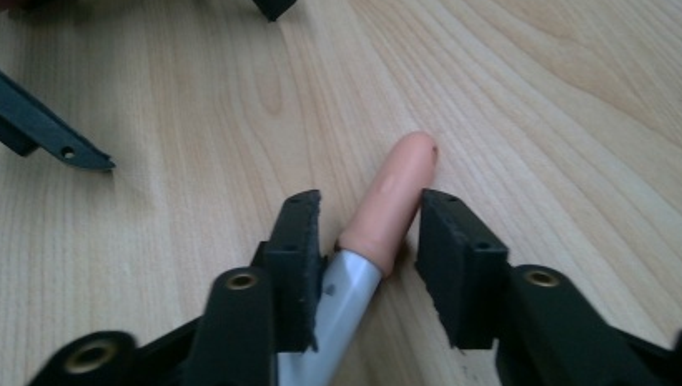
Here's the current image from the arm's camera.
Quick one: depth of point (581, 15)? A rough figure will do. 6 inches
Which sits closer to the camera, the marker @ (391, 195) or point (649, 77), in this frame? the marker @ (391, 195)
Find the distance between point (152, 34) and the camera. A rough figure will do. 6 inches
Checking: how far is the marker @ (391, 195) from point (77, 240)? A rough figure will do. 4 inches
Which is nearer in depth, point (54, 90) or point (373, 227)? point (373, 227)
distance camera point (77, 240)
A rough figure will do. 4 inches
distance point (157, 363) and point (581, 15)
A rough figure will do. 8 inches
